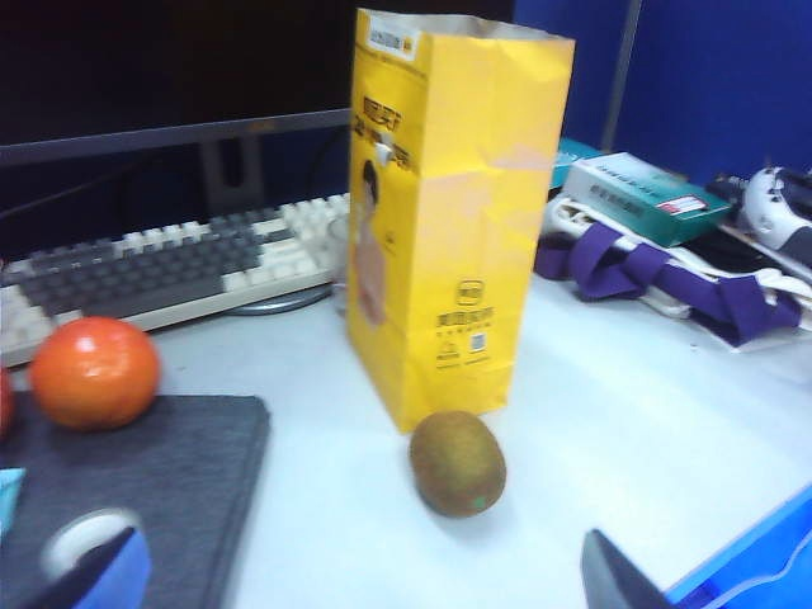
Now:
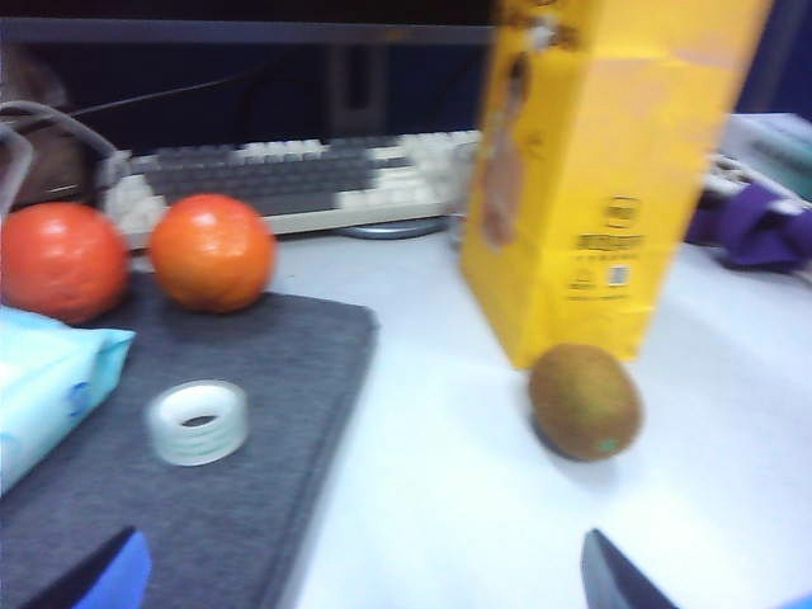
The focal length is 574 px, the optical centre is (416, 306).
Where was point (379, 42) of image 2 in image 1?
[243, 134]
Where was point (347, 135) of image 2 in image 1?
[225, 212]
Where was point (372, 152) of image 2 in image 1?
[252, 229]
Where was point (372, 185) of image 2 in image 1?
[254, 264]
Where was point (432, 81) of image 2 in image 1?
[303, 151]
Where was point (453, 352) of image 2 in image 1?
[344, 426]
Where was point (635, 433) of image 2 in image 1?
[501, 487]
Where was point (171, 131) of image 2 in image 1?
[42, 229]
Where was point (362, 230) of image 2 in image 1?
[249, 308]
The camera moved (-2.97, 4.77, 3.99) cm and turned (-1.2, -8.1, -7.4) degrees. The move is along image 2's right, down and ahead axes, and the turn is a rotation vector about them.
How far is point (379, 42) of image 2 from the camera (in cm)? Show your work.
In image 1: (243, 134)
Lens distortion: small
Without the rotation = (243, 134) rotated by (1.2, 8.1, 7.4) degrees = (351, 111)
Parallax in y = 111 - 42 = 69 px
Pixels from centre = 111 - 306 = -195 px
Depth = (focal length * move down - pixels from centre * move ahead) / parallax = (574 * 4.77 - (-195) * 3.99) / 69 = (2737.98 - (-778.05)) / 69 = 3516.03 / 69 = 51.0 cm
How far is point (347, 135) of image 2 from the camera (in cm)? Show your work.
In image 1: (225, 212)
Lens distortion: small
Without the rotation = (225, 212) rotated by (1.2, 8.1, 7.4) degrees = (325, 185)
Parallax in y = 185 - 135 = 50 px
Pixels from centre = 185 - 306 = -121 px
Depth = (focal length * move down - pixels from centre * move ahead) / parallax = (574 * 4.77 - (-121) * 3.99) / 50 = (2737.98 - (-482.79)) / 50 = 3220.77 / 50 = 64.4 cm
